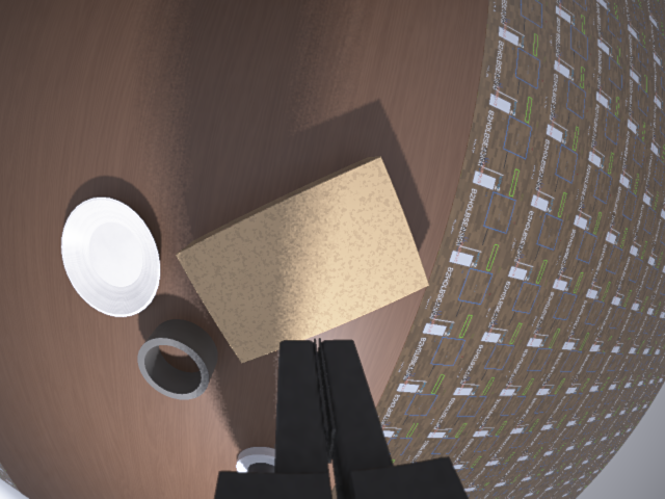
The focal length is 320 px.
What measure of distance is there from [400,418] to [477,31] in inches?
68.37

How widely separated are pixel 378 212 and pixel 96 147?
338mm

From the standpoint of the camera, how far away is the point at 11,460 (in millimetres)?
452

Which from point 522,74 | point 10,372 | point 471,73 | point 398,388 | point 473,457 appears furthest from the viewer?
point 473,457

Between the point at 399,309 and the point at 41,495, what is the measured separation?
4.292ft

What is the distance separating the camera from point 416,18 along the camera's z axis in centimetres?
29.2

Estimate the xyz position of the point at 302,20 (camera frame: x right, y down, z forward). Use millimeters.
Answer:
(-26, -250, 284)

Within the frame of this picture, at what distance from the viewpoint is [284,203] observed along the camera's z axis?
0.281 m

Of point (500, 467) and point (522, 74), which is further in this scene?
point (500, 467)

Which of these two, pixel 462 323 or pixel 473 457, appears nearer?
pixel 462 323

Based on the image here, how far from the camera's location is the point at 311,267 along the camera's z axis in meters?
0.299

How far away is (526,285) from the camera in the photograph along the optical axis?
1.403 metres

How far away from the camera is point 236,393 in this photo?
40.1 cm

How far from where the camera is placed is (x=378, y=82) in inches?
12.25

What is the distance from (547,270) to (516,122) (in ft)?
2.478

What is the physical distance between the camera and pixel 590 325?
1.556 metres

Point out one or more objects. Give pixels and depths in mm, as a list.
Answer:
- plate (110, 257): 329 mm
- box (307, 261): 297 mm

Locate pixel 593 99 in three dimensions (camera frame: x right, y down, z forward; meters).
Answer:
(1.424, -0.788, 1.174)
